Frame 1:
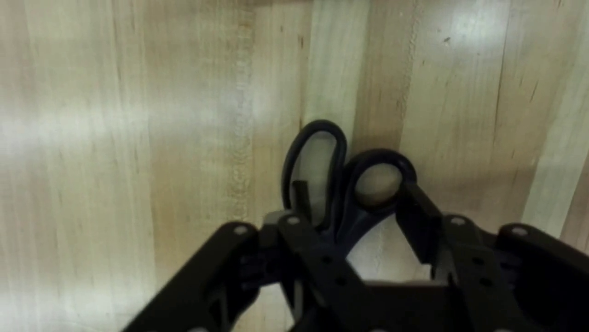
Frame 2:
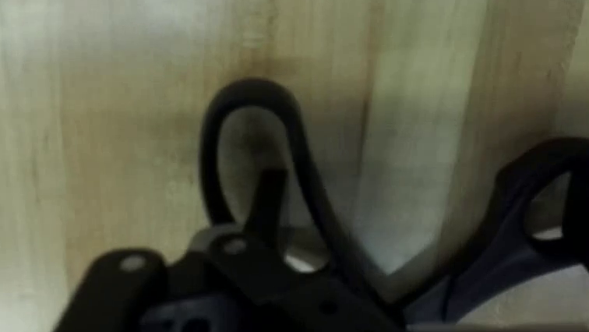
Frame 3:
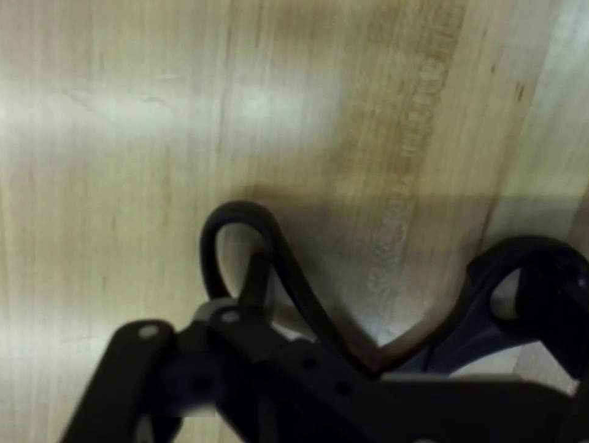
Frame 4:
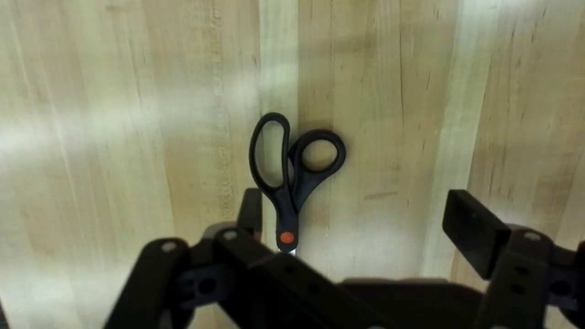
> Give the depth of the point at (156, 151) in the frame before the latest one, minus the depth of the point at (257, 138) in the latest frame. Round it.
-11 cm
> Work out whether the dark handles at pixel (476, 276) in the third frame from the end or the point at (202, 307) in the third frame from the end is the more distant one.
the dark handles at pixel (476, 276) in the third frame from the end
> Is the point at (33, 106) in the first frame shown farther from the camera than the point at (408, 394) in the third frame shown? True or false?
true
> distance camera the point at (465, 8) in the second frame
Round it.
14 cm
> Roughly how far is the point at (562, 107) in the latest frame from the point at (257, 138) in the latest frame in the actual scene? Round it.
22 cm
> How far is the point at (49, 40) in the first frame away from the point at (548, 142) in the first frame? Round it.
26 cm
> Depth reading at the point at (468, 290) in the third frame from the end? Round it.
17 cm
